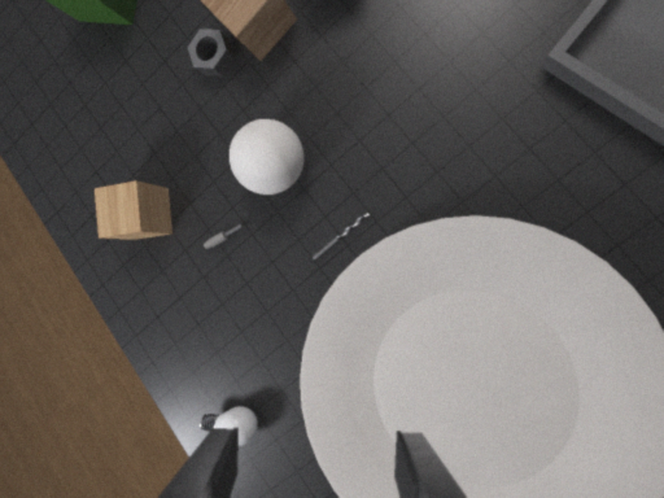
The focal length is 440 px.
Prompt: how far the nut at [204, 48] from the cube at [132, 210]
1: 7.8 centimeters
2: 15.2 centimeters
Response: 2: 15.2 centimeters

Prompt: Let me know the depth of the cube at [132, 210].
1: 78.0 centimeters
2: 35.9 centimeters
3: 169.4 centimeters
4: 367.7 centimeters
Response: 2: 35.9 centimeters

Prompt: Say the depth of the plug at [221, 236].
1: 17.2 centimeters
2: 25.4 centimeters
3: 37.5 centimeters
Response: 3: 37.5 centimeters

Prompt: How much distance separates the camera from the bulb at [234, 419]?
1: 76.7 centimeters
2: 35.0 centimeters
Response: 2: 35.0 centimeters

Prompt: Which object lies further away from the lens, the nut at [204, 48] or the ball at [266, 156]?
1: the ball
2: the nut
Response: 2: the nut

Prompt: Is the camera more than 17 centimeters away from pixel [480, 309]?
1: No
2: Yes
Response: 2: Yes

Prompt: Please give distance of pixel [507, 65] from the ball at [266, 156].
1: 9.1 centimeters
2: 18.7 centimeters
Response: 2: 18.7 centimeters

